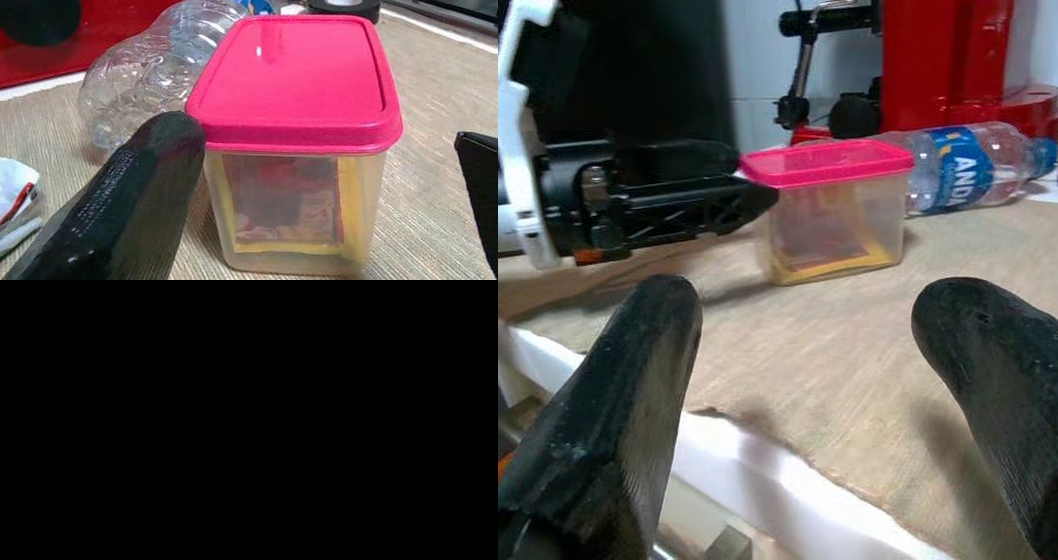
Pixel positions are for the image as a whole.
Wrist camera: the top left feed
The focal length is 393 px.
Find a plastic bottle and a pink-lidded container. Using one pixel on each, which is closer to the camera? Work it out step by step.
Plastic bottle: pixel (167, 57), depth: about 18.7 cm
Pink-lidded container: pixel (298, 145), depth: about 11.3 cm
Compare the depths: 11.3 < 18.7
Answer: pink-lidded container
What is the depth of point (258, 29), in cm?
18.1
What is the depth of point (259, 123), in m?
0.11
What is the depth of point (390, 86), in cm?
12.9
